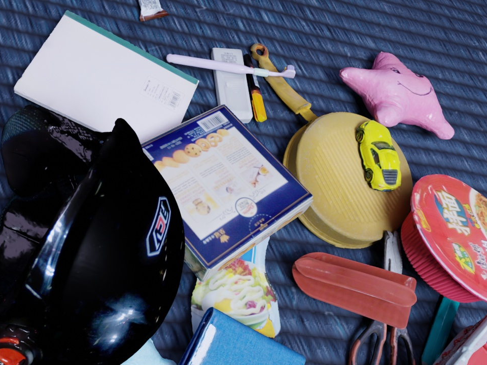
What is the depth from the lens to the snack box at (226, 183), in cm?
58.3
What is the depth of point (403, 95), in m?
0.704
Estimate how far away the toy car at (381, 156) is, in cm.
64.5
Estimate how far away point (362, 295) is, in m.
0.537
